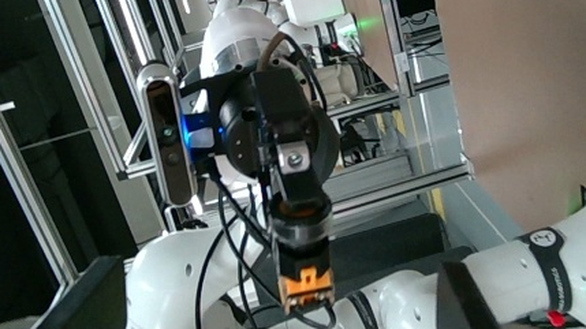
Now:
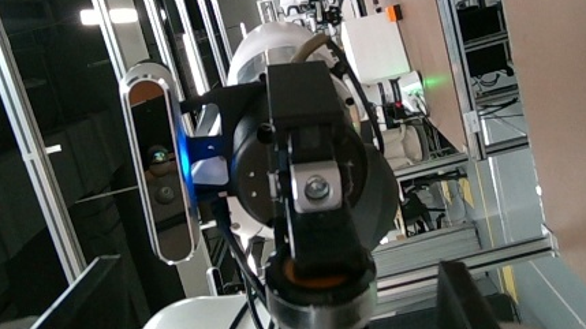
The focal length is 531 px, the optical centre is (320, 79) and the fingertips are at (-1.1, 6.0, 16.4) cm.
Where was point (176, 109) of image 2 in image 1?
[179, 97]
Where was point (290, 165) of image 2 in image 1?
[276, 144]
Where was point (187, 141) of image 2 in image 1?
[185, 118]
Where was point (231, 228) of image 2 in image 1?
[220, 178]
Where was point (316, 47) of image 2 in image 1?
[277, 43]
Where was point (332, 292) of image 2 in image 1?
[307, 218]
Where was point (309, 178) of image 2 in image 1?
[290, 152]
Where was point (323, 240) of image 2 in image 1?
[301, 190]
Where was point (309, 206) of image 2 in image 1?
[290, 170]
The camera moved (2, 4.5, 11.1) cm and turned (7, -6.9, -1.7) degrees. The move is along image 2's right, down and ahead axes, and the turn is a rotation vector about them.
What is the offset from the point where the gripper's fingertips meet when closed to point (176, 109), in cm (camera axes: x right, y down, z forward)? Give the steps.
Same point in image 1: (179, 97)
Lens distortion: small
Corrected for the turn = (179, 97) rotated by (-7, 6.9, 1.7) degrees = (243, 158)
Parallax in x = 243 − 176 = 67 px
Pixels from centre = 243 − 320 = -77 px
Depth = (focal length × move right − pixels from centre × move ahead) ÷ parallax = (531 × 2 − (-77) × 11.1) ÷ 67 = (1062 − (-854.7)) ÷ 67 = 1916.7 ÷ 67 = 28.6 cm
Right of the camera = (x − centre x) × depth ÷ focal length = (176 − 320) × 28.6 ÷ 531 = -7.8 cm
Down from the camera = (y − centre y) × depth ÷ focal length = (109 − 79) × 28.6 ÷ 531 = 1.6 cm
From the fingertips = (right, down, depth) − fingertips = (-7.8, 1.6, 28.6) − (-1.1, 6.0, 16.4) = (-6.7, -4.4, 12.2) cm
Between the fingers? no
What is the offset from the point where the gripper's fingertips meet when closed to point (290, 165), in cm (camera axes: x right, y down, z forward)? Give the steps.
Same point in image 1: (276, 144)
Lens distortion: small
Corrected for the turn = (276, 144) rotated by (-7, 6.9, 1.7) degrees = (337, 211)
Parallax in x = 337 − 290 = 47 px
Pixels from centre = 337 − 320 = 17 px
Depth = (focal length × move right − pixels from centre × move ahead) ÷ parallax = (531 × 2 − 17 × 11.1) ÷ 47 = (1062 − 188.7) ÷ 47 = 873.3 ÷ 47 = 18.6 cm
Right of the camera = (x − centre x) × depth ÷ focal length = (290 − 320) × 18.6 ÷ 531 = -1.1 cm
Down from the camera = (y − centre y) × depth ÷ focal length = (165 − 79) × 18.6 ÷ 531 = 3.0 cm
From the fingertips = (right, down, depth) − fingertips = (-1.1, 3.0, 18.6) − (-1.1, 6.0, 16.4) = (0.0, -3.0, 2.2) cm
Between the fingers? no
